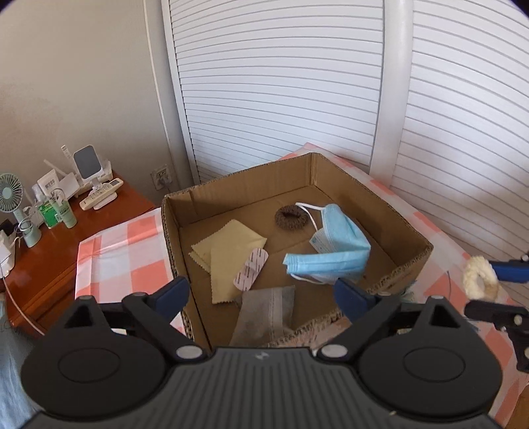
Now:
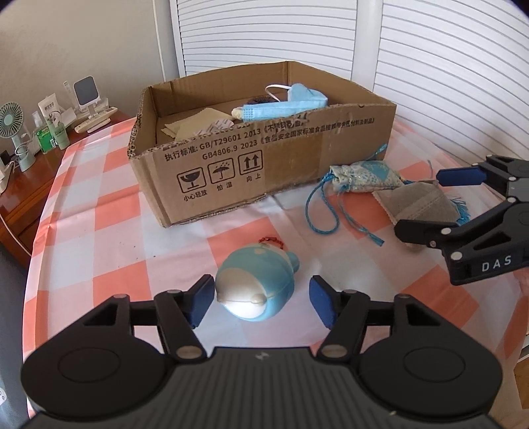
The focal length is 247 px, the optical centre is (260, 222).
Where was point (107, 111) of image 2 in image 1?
[112, 183]
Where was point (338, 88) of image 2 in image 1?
[371, 205]
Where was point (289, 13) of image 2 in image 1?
[302, 76]
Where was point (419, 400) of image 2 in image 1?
on the gripper
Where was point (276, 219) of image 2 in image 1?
hidden
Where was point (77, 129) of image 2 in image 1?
[82, 206]
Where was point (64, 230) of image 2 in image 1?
hidden
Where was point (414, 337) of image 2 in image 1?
on the gripper
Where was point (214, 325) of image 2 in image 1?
out of view
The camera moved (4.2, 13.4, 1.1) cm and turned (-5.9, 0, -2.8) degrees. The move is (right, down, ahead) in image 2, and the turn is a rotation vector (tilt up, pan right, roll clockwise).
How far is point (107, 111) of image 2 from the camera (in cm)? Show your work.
In image 1: (112, 183)
Lens distortion: too large to triangulate
Estimated depth ≈ 55.4 cm
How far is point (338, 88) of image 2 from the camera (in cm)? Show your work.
In image 1: (371, 205)
Lens distortion: too large to triangulate
Estimated depth ≈ 28.3 cm
